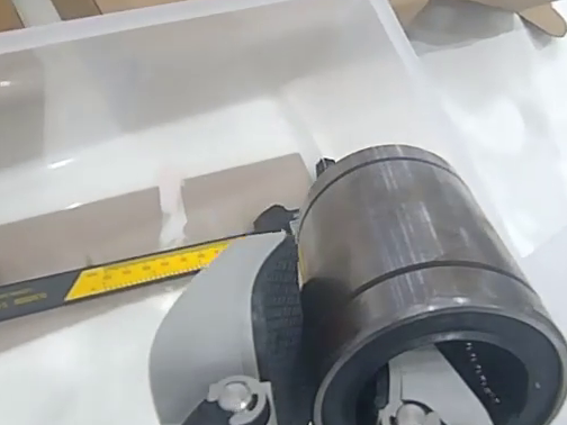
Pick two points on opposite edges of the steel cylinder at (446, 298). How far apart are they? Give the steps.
Physical size ~ 5.0 cm
Endpoints: (304, 319), (531, 286)
Size in the image = sqrt((531 - 304)**2 + (319 - 286)**2) = 229 px
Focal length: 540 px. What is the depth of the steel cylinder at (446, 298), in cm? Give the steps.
Depth = focal length * physical size / size in the image = 540 * 5.0 / 229 = 11.8 cm
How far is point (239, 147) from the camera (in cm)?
33.5
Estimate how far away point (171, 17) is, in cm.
22.3
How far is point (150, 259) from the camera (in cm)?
28.3
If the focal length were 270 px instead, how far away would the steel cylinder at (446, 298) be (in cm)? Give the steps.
Depth = focal length * physical size / size in the image = 270 * 5.0 / 229 = 5.9 cm
